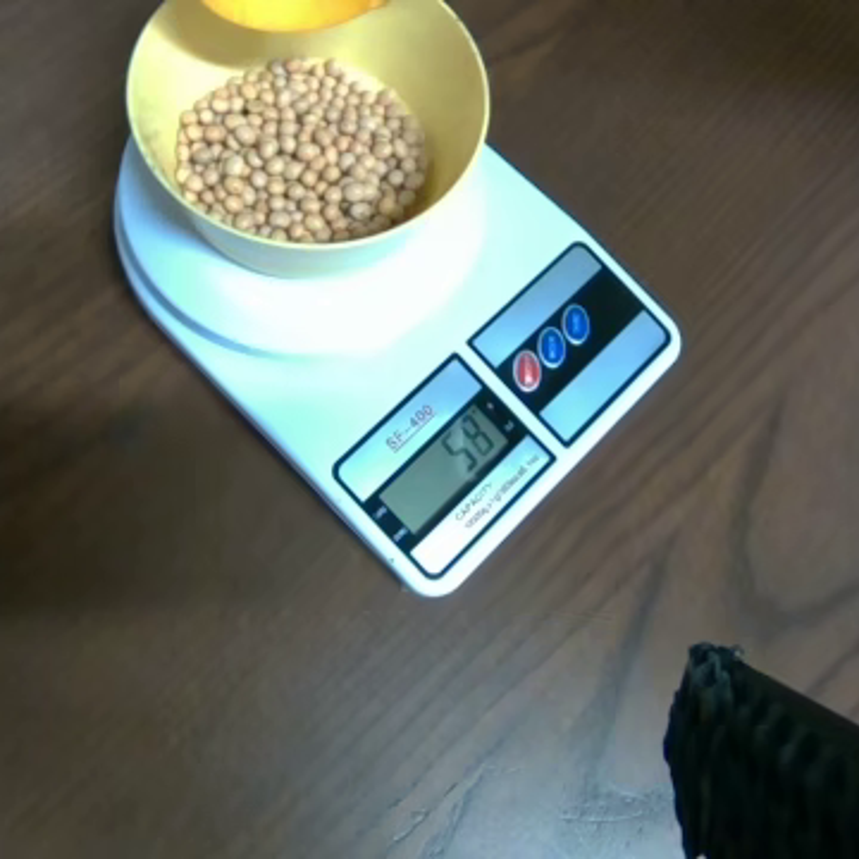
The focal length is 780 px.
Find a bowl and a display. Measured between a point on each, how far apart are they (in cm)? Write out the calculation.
Bowl: at (402, 44), depth ≈ 27.8 cm
Display: at (466, 449), depth ≈ 28.8 cm
Difference in the image plane ≈ 14.8 cm
Depth difference = 28.8 - 27.8 = 1.0 cm
Distance = √(difference in the image plane² + depth difference²) = √(14.8² + 1.0²) = 14.8 cm
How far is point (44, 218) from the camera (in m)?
0.328
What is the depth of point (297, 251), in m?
0.240
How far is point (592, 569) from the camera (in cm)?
29.3
